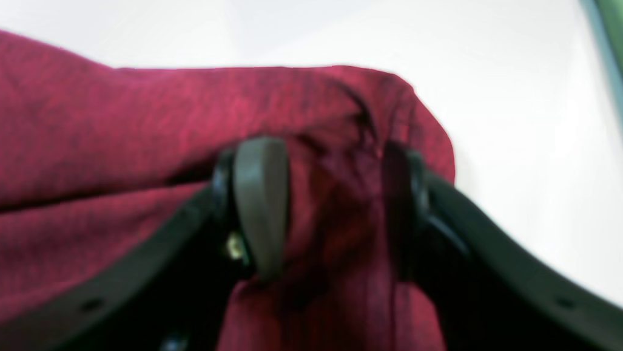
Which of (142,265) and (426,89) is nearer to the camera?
(142,265)

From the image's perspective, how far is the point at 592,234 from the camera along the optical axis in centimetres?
11.3

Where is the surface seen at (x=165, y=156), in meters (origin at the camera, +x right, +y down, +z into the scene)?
(-0.049, -0.006, 0.116)

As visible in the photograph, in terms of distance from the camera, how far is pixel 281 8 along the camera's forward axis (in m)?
0.14

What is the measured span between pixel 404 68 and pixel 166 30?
94 millimetres

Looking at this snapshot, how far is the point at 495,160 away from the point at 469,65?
0.04 metres

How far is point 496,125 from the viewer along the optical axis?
126 mm

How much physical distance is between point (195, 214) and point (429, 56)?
0.362 feet

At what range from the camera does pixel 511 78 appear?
0.14m

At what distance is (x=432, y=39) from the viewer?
5.48 inches

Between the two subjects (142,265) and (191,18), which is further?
(191,18)

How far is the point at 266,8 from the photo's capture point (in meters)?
0.14

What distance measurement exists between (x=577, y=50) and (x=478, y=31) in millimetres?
47

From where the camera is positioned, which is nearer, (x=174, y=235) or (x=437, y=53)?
(x=174, y=235)

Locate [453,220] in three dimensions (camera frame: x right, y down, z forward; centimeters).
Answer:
(3.2, 1.0, 7.3)

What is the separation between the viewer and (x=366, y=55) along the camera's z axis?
134 mm

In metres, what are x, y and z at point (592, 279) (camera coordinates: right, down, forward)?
(0.099, 0.036, 0.108)

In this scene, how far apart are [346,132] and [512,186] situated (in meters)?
0.07

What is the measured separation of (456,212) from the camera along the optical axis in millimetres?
75

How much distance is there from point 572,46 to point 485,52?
0.04 meters

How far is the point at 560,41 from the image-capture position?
144 mm
